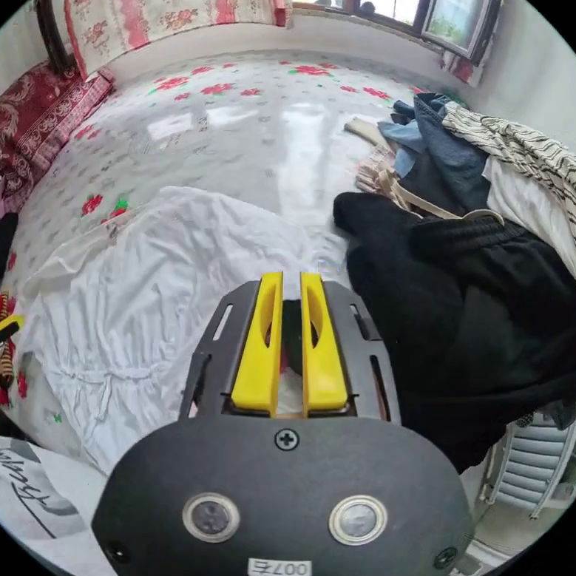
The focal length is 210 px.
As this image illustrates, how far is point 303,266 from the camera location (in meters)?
0.405

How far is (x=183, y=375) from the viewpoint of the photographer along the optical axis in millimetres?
326

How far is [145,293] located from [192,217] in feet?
0.650

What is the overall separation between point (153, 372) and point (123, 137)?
945 millimetres

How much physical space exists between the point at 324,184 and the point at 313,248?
19.9 cm

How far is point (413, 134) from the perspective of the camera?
1.537 ft

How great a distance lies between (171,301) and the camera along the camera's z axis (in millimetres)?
369

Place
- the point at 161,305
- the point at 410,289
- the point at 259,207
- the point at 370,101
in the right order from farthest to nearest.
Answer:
the point at 370,101
the point at 259,207
the point at 161,305
the point at 410,289

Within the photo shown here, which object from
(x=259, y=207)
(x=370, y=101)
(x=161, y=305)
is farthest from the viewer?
(x=370, y=101)

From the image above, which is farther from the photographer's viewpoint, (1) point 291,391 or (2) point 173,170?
(2) point 173,170

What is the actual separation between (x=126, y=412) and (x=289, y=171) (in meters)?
0.672

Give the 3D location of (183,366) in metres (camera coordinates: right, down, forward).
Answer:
(-0.186, 0.143, 0.331)

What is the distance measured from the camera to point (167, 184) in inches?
18.38

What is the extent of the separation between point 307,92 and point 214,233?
87.2 centimetres

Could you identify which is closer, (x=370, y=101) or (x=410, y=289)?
(x=410, y=289)

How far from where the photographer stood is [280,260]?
40.9cm

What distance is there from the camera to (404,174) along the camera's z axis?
488mm

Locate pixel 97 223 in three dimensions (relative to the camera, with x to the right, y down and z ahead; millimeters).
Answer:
(-543, -179, 422)

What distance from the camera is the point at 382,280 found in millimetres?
302

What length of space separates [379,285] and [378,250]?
0.059 meters

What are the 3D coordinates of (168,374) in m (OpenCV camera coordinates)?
(-0.218, 0.161, 0.325)

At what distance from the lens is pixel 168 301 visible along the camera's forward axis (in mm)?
369

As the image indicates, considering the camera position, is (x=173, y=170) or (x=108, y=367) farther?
(x=173, y=170)
